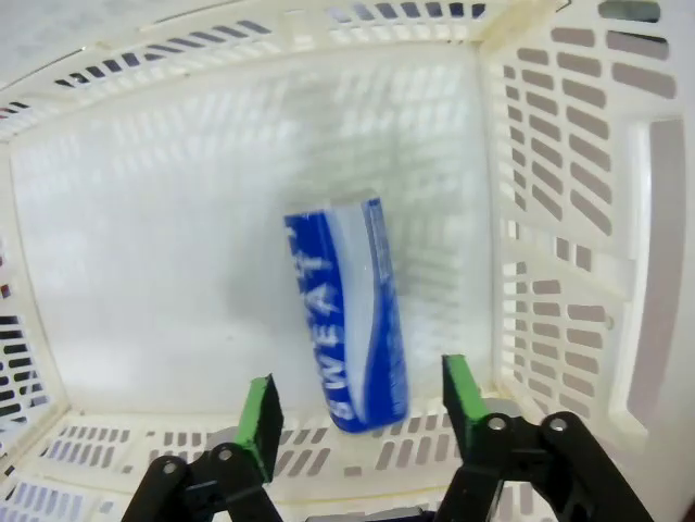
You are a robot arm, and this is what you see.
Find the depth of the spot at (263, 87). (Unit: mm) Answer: Around 215 millimetres.
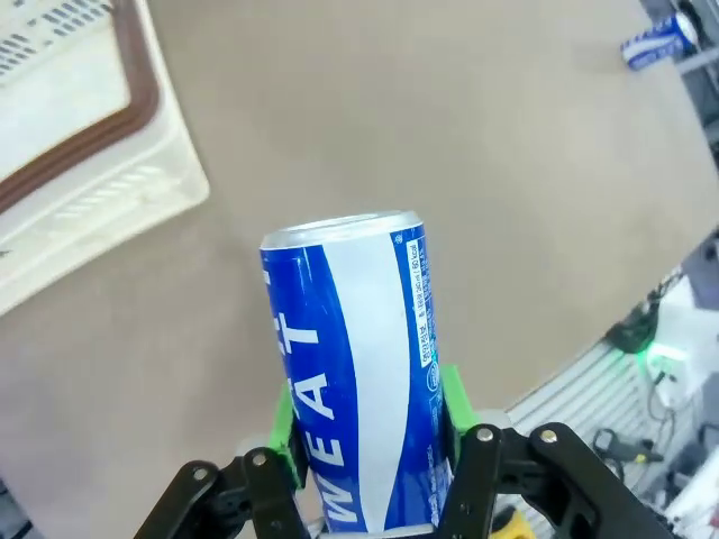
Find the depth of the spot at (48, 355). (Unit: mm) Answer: Around 298 millimetres.
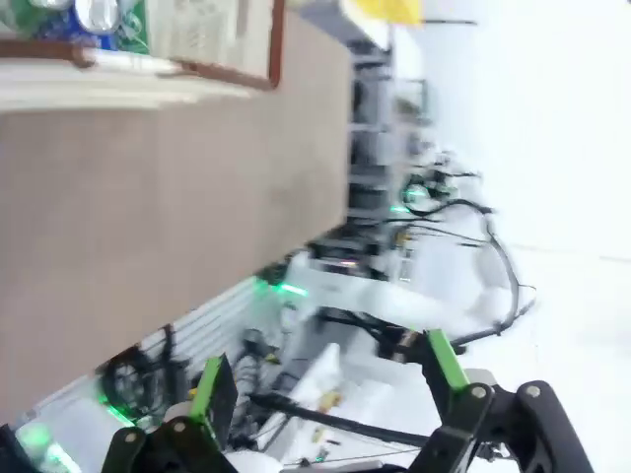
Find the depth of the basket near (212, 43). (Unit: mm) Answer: Around 397 millimetres.
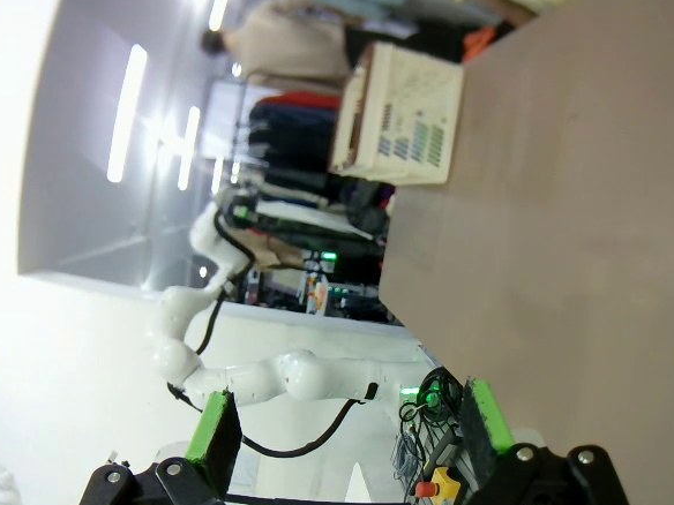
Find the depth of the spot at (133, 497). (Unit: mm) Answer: Around 82 millimetres.
